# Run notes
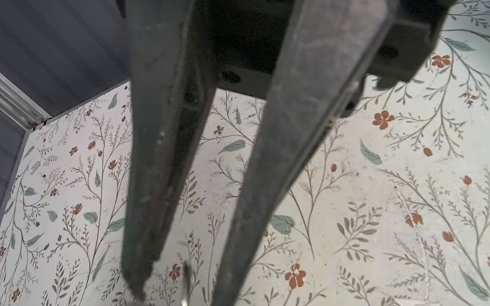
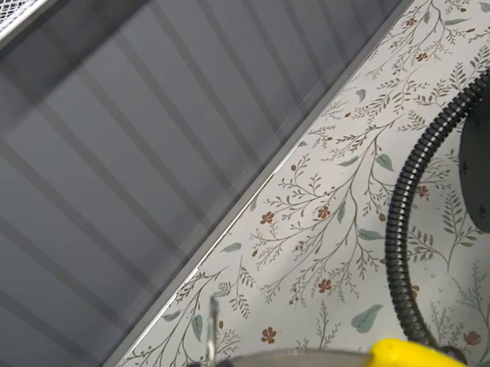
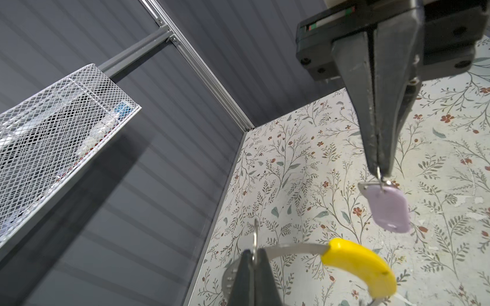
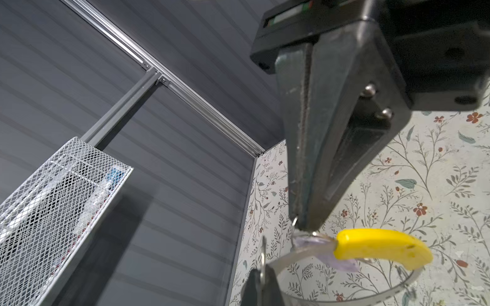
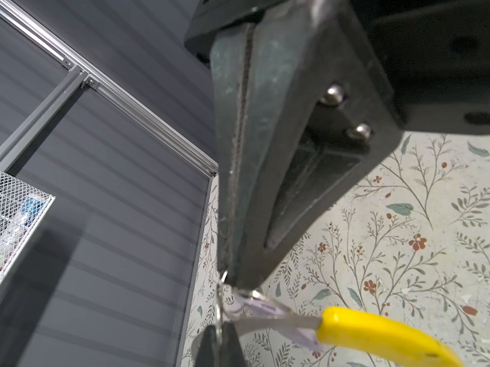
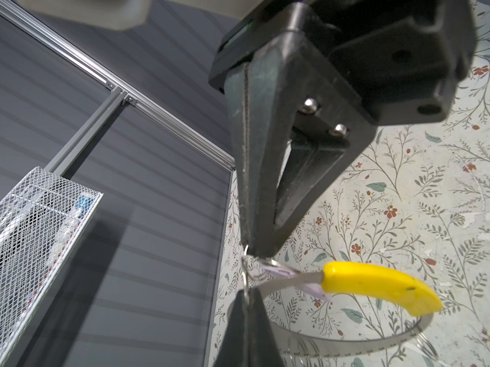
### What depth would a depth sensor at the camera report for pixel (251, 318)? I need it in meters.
0.075

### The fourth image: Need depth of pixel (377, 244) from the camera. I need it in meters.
0.095

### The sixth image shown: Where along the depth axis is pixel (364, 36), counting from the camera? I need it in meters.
0.067

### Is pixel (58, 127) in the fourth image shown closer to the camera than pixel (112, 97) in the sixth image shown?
yes

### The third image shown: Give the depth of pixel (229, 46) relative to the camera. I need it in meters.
0.695

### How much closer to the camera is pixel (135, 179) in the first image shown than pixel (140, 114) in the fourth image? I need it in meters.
0.547

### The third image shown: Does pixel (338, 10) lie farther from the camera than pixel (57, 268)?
no

